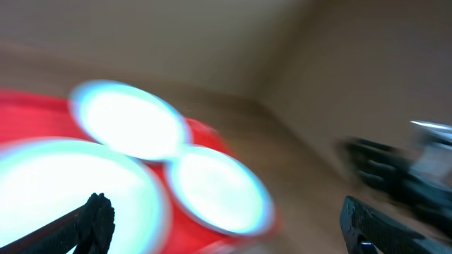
Query: What's the distance from the claw tips to the red tray at (35, 116)? Measure in centimetres.
Result: 35.3cm
